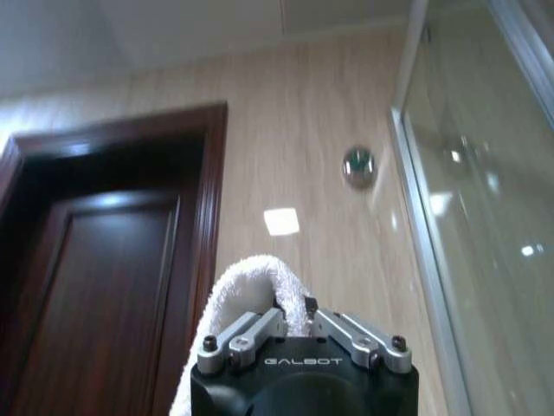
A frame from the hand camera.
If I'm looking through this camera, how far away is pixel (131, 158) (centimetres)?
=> It's about 88 centimetres away.
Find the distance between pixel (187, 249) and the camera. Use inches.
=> About 33 inches.
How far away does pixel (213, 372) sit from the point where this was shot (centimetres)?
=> About 12 centimetres.
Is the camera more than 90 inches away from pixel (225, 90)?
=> No
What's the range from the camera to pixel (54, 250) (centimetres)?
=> 91 centimetres.
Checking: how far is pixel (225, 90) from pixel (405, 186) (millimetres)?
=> That's roughly 619 millimetres.
